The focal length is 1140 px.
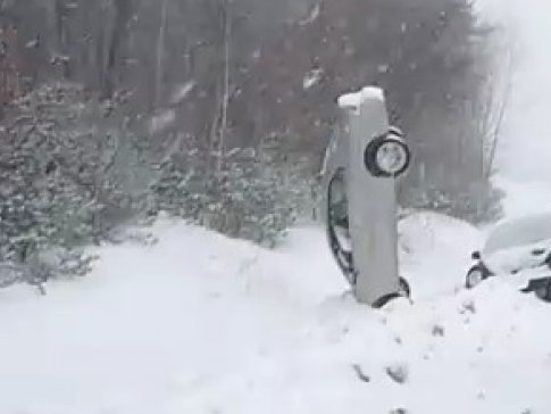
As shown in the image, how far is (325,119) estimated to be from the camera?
26.4 m

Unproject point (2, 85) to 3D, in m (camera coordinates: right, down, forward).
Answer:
(-3.64, -1.62, 15.52)

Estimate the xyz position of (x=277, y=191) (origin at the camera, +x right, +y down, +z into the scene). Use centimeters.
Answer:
(4, -27, 2029)

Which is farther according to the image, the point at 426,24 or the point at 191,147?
the point at 426,24

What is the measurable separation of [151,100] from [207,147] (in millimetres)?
2664

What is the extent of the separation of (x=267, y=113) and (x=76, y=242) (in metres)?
13.0

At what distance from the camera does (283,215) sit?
2024 centimetres

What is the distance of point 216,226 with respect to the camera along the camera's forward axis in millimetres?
18950

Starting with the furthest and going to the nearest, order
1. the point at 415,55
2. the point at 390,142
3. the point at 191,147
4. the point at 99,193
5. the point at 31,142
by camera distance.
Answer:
the point at 415,55, the point at 191,147, the point at 99,193, the point at 31,142, the point at 390,142

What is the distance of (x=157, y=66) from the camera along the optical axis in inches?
1046

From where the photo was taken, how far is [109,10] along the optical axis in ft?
85.1

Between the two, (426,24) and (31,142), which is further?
(426,24)

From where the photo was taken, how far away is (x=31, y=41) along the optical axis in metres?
23.1

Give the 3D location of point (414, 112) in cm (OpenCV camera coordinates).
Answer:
(399, -274, 3261)

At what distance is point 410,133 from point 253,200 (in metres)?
14.3

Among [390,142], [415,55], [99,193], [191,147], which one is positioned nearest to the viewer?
[390,142]

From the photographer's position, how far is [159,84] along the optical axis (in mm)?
26326

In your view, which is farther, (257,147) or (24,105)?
(257,147)

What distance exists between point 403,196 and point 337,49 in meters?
6.06

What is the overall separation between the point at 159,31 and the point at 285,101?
3.56 metres

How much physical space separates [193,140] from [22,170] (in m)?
11.4

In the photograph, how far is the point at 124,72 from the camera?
25.8 meters

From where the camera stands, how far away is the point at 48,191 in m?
12.7
